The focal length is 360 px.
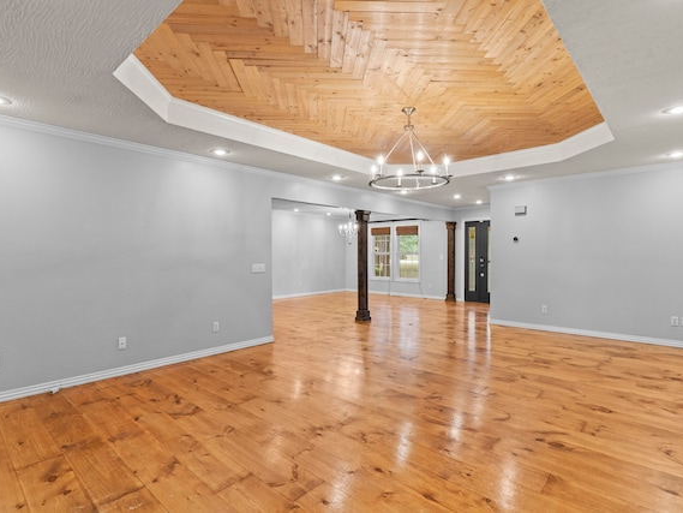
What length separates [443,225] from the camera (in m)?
10.7

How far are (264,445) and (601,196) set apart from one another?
6.22 metres

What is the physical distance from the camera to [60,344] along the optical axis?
11.6ft

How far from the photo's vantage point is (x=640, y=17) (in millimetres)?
1937

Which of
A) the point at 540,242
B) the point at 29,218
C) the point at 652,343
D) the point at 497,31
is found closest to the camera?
the point at 497,31

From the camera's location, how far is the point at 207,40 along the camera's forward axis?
2.47 metres

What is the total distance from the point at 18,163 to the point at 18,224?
1.85ft

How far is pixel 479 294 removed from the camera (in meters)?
9.76

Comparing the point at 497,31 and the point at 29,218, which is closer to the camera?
the point at 497,31

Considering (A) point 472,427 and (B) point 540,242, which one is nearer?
(A) point 472,427

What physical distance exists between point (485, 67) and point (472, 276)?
304 inches

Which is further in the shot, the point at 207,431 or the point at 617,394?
the point at 617,394

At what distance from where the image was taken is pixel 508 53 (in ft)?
8.73

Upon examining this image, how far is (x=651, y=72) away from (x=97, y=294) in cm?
518

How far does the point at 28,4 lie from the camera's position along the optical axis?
1.74m

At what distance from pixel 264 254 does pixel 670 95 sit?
4678 mm

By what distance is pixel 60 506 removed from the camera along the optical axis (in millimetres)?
1860

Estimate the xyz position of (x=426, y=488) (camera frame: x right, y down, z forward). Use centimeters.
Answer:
(48, 131, 205)

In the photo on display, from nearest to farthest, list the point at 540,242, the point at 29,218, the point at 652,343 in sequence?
1. the point at 29,218
2. the point at 652,343
3. the point at 540,242

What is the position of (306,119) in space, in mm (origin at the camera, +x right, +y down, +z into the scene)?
(-391, -1516, 3975)

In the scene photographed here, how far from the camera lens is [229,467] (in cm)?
223

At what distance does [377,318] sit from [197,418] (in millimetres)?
4996

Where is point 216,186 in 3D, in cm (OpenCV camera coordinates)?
(-169, -94, 482)
